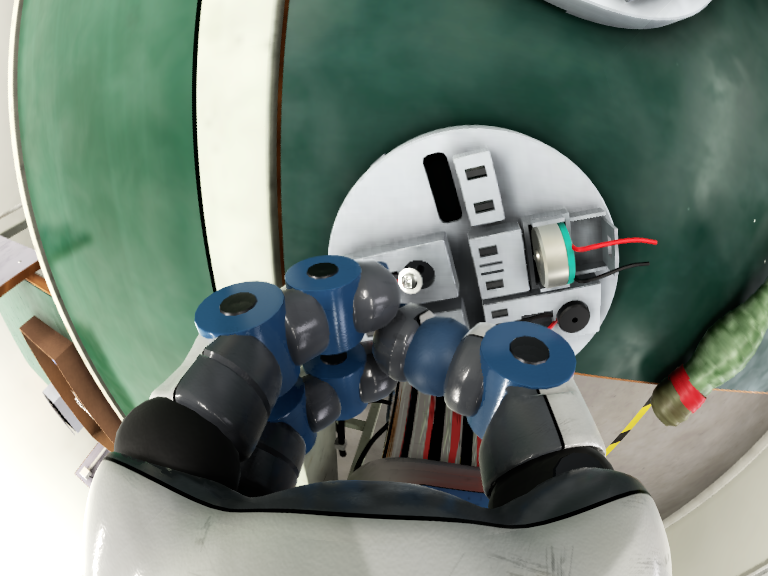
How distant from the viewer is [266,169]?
13.7 cm

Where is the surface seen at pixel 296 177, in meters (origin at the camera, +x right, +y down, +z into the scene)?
(-0.040, -0.051, 0.140)

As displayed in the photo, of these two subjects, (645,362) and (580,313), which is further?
(645,362)

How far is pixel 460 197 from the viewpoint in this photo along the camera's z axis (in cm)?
11.3

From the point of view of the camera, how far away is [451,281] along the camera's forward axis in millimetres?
121

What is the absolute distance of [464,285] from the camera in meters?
0.131

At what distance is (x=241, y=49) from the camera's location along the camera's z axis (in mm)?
108

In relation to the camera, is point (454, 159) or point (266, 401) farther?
point (454, 159)

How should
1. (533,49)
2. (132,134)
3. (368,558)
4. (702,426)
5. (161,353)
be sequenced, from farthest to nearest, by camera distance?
(702,426)
(161,353)
(132,134)
(533,49)
(368,558)

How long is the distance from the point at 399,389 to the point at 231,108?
48.5 cm

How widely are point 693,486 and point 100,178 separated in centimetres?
335.9

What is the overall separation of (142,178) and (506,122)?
0.206 m

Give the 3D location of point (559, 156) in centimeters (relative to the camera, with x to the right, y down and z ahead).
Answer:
(6.2, -4.6, 9.7)

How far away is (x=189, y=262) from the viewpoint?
182 mm

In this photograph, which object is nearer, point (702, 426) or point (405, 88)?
point (405, 88)

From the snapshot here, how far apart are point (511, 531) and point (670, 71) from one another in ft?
0.546

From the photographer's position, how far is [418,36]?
0.099 metres

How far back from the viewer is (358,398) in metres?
0.103

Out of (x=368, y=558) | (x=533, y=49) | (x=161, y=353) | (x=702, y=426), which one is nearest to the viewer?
(x=368, y=558)

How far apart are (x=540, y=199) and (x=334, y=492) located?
0.111m

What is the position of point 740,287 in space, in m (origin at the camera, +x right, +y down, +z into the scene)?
(0.209, 0.000, 0.107)

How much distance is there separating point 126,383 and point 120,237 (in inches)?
9.89

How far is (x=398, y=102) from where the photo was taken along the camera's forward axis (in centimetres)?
11.5
